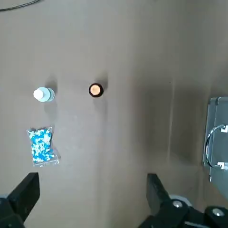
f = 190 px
[request] Tell me the distance from the viewpoint to the surface at 45,188.
[reply] From the viewpoint of this photo, the surface at 45,188 is 26.1 inches away.
[request] From the camera's viewpoint, is the surface at 63,145 closer in than the surface at 169,199?
[reply] no
[request] Estimate depth: the surface at 181,196.
[reply] Seen from the camera, the surface at 181,196 lies at a depth of 27.1 inches.
